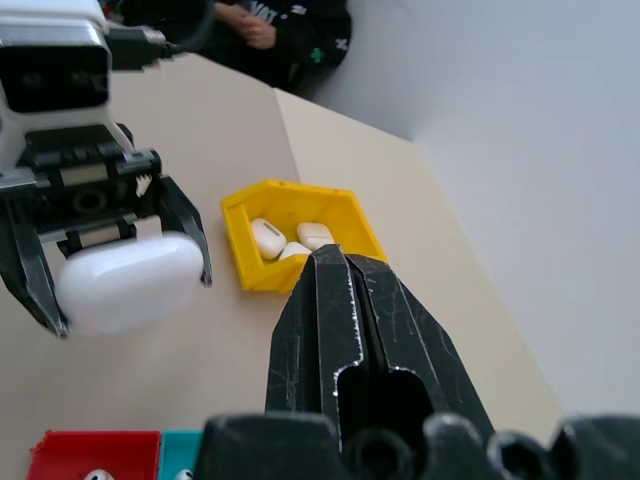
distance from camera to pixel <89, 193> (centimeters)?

It's roughly 19 cm from the lens.

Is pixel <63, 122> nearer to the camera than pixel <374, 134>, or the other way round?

Looks like pixel <63, 122>.

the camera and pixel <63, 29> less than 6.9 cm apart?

No.

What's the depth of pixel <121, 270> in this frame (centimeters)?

Pixel <121, 270> sits about 15 cm away.

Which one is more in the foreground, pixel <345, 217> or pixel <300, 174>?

It's pixel <345, 217>.

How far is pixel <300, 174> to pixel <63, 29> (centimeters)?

~47 cm

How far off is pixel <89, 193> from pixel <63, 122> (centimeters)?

approx 3 cm

